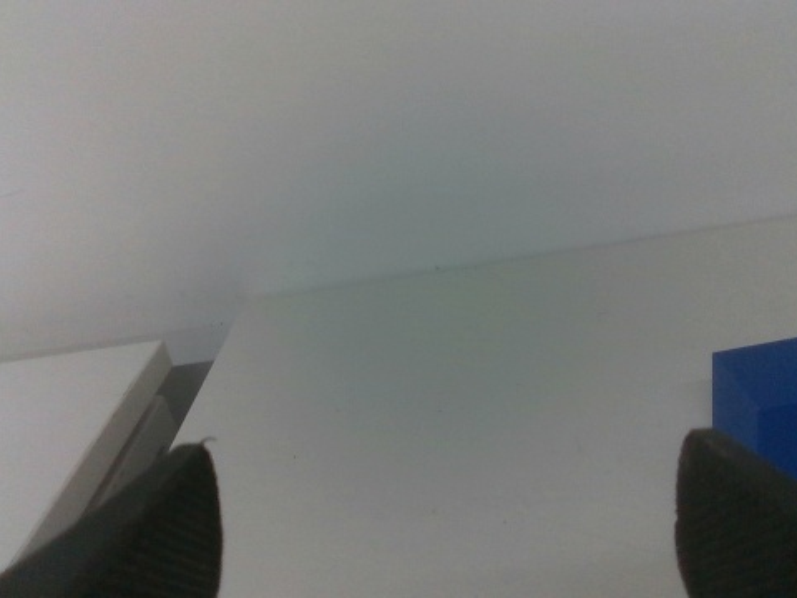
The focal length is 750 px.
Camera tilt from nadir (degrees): 64°
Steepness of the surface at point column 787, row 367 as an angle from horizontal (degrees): 2°
